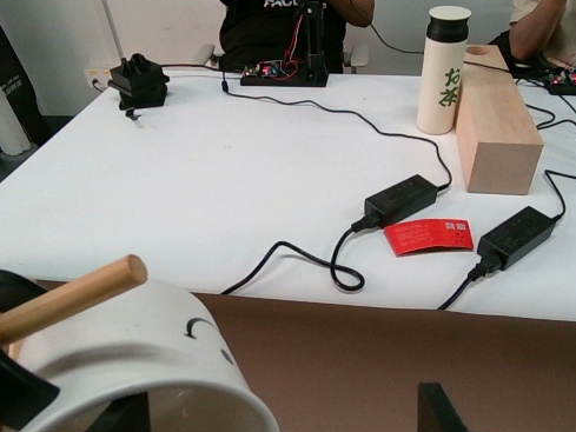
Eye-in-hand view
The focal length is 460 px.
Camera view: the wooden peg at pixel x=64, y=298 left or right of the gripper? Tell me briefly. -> Left for the wooden peg at pixel x=64, y=298.
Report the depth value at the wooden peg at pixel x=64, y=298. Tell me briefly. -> 136mm from the camera.
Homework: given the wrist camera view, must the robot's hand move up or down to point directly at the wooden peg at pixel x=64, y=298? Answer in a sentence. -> Head up to aim at the wooden peg at pixel x=64, y=298.
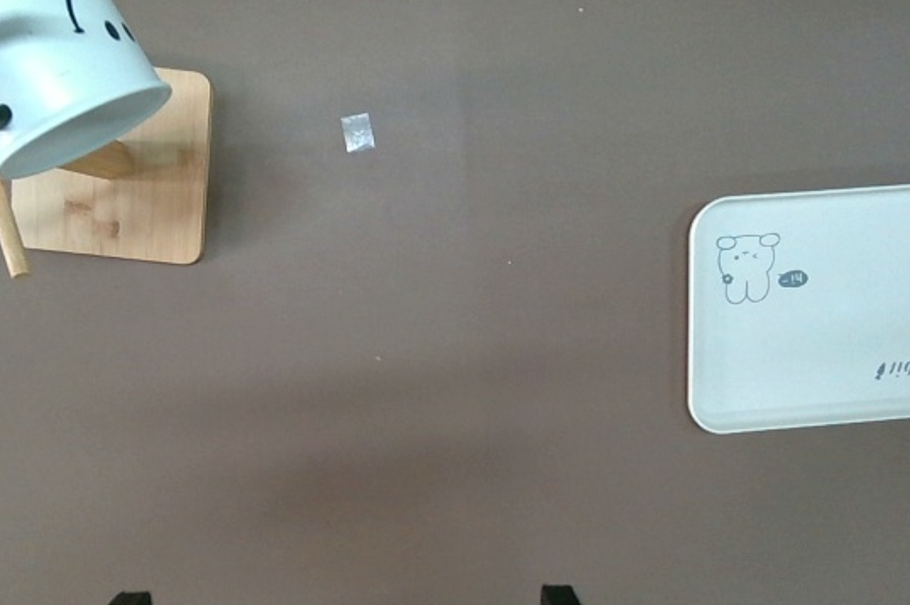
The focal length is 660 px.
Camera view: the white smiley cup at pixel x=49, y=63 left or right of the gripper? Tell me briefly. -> Left for the white smiley cup at pixel x=49, y=63.
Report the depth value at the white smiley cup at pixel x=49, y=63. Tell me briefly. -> 282mm from the camera.
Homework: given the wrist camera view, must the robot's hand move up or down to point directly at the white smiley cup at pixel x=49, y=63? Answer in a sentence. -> Head up to aim at the white smiley cup at pixel x=49, y=63.
